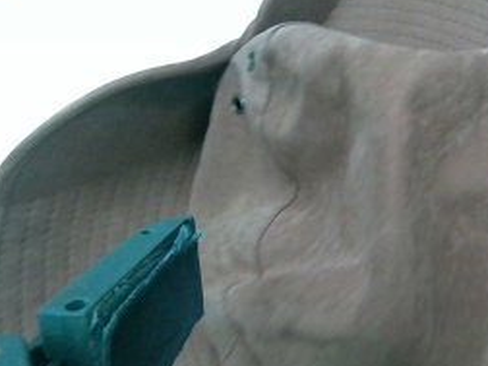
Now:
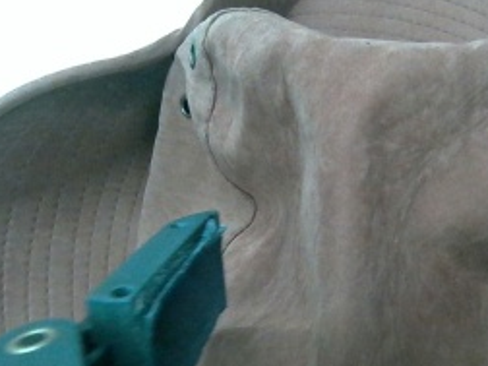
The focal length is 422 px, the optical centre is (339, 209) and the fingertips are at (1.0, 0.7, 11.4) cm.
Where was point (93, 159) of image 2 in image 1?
[147, 152]
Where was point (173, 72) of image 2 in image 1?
[227, 76]
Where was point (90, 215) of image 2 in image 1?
[141, 201]
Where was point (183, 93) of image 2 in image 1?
[235, 93]
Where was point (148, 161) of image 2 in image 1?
[197, 153]
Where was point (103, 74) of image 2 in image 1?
[168, 77]
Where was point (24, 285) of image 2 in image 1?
[85, 259]
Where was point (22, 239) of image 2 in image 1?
[86, 218]
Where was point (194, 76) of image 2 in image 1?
[252, 77]
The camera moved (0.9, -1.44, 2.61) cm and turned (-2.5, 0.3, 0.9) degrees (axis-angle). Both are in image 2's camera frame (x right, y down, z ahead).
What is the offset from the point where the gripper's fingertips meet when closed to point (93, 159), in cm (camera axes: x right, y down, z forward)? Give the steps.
Match in image 1: (147, 152)
Lens distortion: small
Without the rotation = (147, 152) rotated by (2.5, -0.3, -0.9) degrees = (142, 136)
Disparity in x = 142 - 93 = 49 px
Pixels from centre = 142 - 339 = -197 px
Depth = (focal length × move right - pixels from centre × move ahead) / disparity = (422 × 0.9 - (-197) × 2.61) / 49 = (379.8 - (-514.17)) / 49 = 893.97 / 49 = 18.2 cm
Right of the camera = (x - centre x) × depth / focal length = (93 - 339) × 18.2 / 422 = -10.6 cm
Down from the camera = (y - centre y) × depth / focal length = (159 - 209) × 18.2 / 422 = -2.2 cm
From the fingertips = (right, down, depth) - fingertips = (-10.6, -2.2, 18.2) - (1.0, 0.7, 11.4) = (-11.6, -2.9, 6.8) cm
Between the fingers? no
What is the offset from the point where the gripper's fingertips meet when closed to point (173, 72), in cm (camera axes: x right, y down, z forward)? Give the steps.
Match in image 1: (227, 76)
Lens distortion: small
Without the rotation = (227, 76) rotated by (2.5, -0.3, -0.9) degrees = (221, 57)
Disparity in x = 221 - 173 = 48 px
Pixels from centre = 221 - 339 = -118 px
Depth = (focal length × move right - pixels from centre × move ahead) / disparity = (422 × 0.9 - (-118) × 2.61) / 48 = (379.8 - (-307.98)) / 48 = 687.78 / 48 = 14.3 cm
Right of the camera = (x - centre x) × depth / focal length = (173 - 339) × 14.3 / 422 = -5.6 cm
Down from the camera = (y - centre y) × depth / focal length = (72 - 209) × 14.3 / 422 = -4.6 cm
From the fingertips = (right, down, depth) - fingertips = (-5.6, -4.6, 14.3) - (1.0, 0.7, 11.4) = (-6.6, -5.3, 2.9) cm
Between the fingers? no
